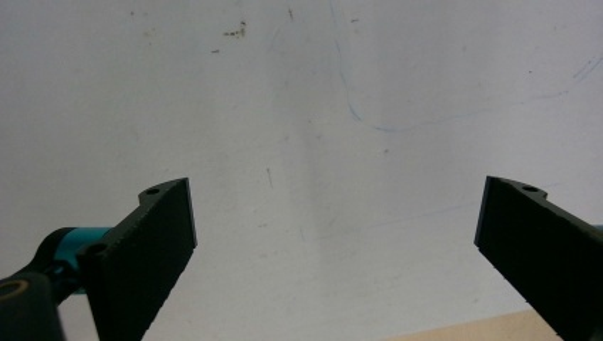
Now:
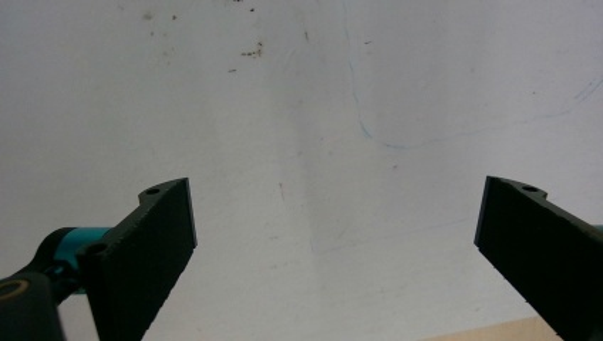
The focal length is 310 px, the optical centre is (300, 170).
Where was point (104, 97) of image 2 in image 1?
[85, 80]
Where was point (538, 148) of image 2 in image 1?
[536, 131]
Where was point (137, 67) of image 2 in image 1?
[118, 48]
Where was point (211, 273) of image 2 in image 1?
[199, 263]
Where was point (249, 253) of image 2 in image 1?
[238, 242]
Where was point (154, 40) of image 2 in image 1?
[134, 20]
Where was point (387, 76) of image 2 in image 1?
[375, 55]
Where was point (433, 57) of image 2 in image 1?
[423, 35]
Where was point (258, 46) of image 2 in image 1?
[241, 25]
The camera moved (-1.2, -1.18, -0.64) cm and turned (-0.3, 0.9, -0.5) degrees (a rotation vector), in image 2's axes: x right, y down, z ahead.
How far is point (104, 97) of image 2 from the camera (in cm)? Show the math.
Same point in image 1: (85, 80)
Lens distortion: small
With the camera's turn undone = (85, 80) rotated by (0.3, -0.9, 0.5) degrees = (78, 75)
Disparity in x = 78 − 104 = -26 px
Pixels from centre = 78 − 300 = -222 px
Depth = (focal length × move right − pixels from centre × move ahead) / disparity = (310 × (-1.2) − (-222) × (-0.64)) / (-26) = (-372 − 142.08) / (-26) = -514.08 / (-26) = 19.8 cm
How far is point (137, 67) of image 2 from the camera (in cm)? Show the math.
Same point in image 1: (118, 48)
Lens distortion: small
With the camera's turn undone = (118, 48) rotated by (0.3, -0.9, 0.5) degrees = (112, 43)
Disparity in x = 112 − 137 = -25 px
Pixels from centre = 112 − 300 = -188 px
Depth = (focal length × move right − pixels from centre × move ahead) / disparity = (310 × (-1.2) − (-188) × (-0.64)) / (-25) = (-372 − 120.32) / (-25) = -492.32 / (-25) = 19.7 cm
